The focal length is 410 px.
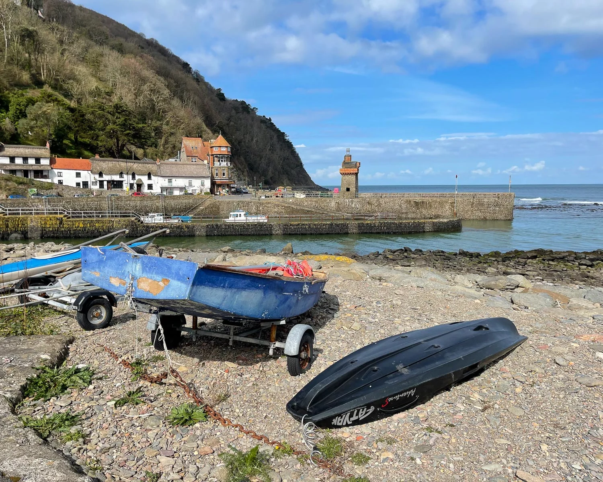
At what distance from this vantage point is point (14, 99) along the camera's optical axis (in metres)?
62.6

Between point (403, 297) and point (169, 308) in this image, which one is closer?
point (169, 308)

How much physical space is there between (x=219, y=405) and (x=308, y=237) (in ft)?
114

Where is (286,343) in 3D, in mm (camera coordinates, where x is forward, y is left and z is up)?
(6324, 234, -1593)

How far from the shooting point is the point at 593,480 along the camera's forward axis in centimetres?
414

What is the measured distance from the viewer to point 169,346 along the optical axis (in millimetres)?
7301

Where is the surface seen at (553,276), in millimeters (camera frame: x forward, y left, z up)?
(18250, -11270, -1610)

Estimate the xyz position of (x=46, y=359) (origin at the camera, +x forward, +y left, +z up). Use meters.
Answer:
(6.35, 3.97, -1.85)

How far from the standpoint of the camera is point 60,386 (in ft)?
18.5

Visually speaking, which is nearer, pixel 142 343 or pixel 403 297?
pixel 142 343

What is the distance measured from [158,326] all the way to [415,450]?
4.39m

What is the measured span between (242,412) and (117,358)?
267cm

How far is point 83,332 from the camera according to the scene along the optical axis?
27.0 ft

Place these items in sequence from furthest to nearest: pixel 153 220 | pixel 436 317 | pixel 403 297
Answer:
pixel 153 220 → pixel 403 297 → pixel 436 317

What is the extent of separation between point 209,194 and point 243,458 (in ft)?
168

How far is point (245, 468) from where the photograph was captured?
425 centimetres

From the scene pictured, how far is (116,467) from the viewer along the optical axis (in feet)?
13.8

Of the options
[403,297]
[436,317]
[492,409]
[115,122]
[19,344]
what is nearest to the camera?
[492,409]

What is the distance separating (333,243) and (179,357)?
30.1 metres

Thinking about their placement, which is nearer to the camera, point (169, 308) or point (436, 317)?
point (169, 308)

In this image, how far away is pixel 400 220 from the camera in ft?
153

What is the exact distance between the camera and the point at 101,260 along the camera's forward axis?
21.0ft

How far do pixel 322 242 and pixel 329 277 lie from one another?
24039mm
